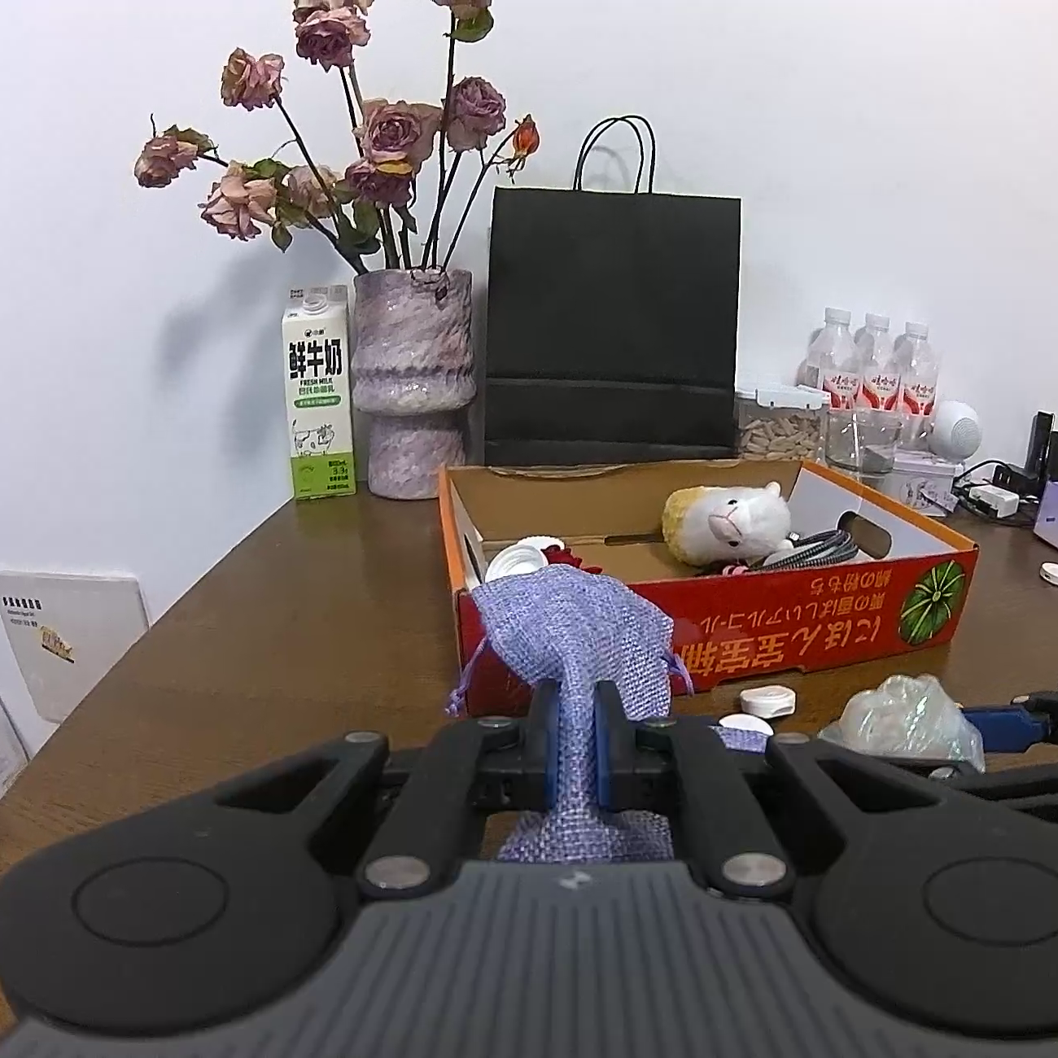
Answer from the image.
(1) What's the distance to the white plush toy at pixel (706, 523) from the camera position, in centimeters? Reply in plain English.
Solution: The white plush toy at pixel (706, 523) has a depth from the camera of 40.9 centimeters.
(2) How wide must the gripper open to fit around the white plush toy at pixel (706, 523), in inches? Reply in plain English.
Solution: Measured across, the white plush toy at pixel (706, 523) comes to 2.0 inches.
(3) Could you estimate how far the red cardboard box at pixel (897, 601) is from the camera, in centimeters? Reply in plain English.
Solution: The red cardboard box at pixel (897, 601) appears at a camera distance of 32.5 centimeters.
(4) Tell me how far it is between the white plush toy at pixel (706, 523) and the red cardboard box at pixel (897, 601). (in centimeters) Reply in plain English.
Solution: In the real scene, the white plush toy at pixel (706, 523) and the red cardboard box at pixel (897, 601) are separated by 14.0 centimeters, point to point.
